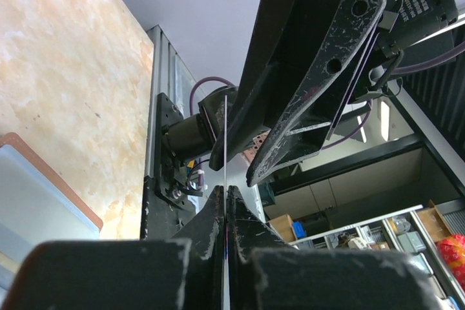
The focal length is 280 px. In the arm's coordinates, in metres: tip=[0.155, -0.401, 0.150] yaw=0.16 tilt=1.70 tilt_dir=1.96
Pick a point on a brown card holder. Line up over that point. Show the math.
Brown card holder: pixel (11, 139)
Spot straight below the gripper: (43, 266)
Error right in the image ≈ -0.073 m
Error up in the image ≈ 0.053 m
Image right, in the arm's axes = (cos(yaw), sin(yaw)) = (cos(0.16), sin(0.16)) = (0.987, 0.159)
Image up, in the arm's axes = (-sin(yaw), cos(yaw)) = (-0.159, 0.987)
Move = error right × image right + error up × image up = -0.073 × (0.987, 0.159) + 0.053 × (-0.159, 0.987) = (-0.080, 0.041) m
Target = tip + move = (0.155, -0.401) + (-0.080, 0.041) = (0.075, -0.360) m
Distance to move = √((-0.080)² + 0.041²) = 0.090 m
Already lined up (within 0.02 m)? 0.090 ≥ 0.02, so no
